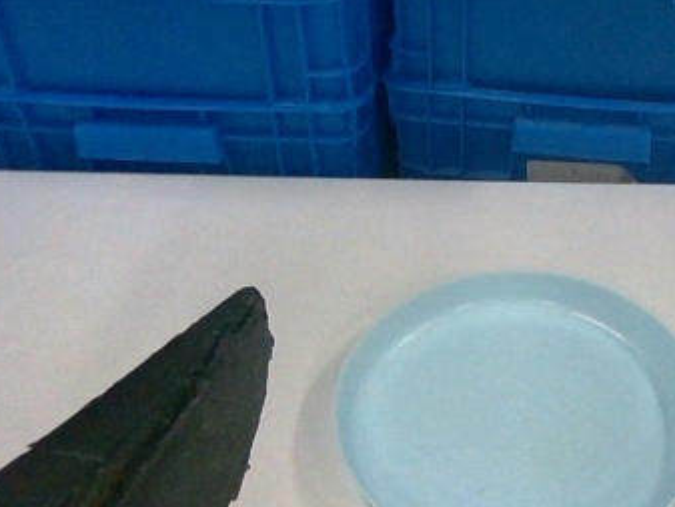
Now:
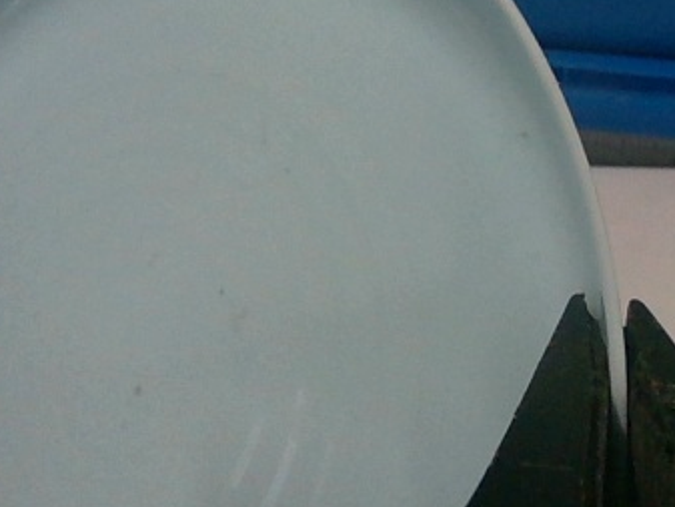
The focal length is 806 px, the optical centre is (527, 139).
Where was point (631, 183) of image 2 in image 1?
[582, 191]
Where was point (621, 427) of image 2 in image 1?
on the gripper
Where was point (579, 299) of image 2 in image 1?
on the gripper
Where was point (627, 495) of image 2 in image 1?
on the gripper
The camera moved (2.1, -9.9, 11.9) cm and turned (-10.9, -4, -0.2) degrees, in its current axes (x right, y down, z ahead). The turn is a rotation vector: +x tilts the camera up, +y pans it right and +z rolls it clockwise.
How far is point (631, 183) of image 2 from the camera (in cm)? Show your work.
Same point in image 1: (582, 191)
Lens distortion: small
Corrected for the turn = (582, 191) rotated by (10.9, 4, 0.2) degrees = (640, 37)
Shift in y = 37 - 183 = -146 px
Pixels from centre = 37 - 139 = -102 px
Depth = (focal length * move down - pixels from centre * move ahead) / shift = (806 * (-9.9) - (-102) * 11.9) / (-146) = (-7979.4 - (-1213.8)) / (-146) = -6765.6 / (-146) = 46.3 cm
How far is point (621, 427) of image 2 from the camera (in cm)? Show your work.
Same point in image 1: it moves with the camera, so can't triangulate
Depth ~ 8.6 cm
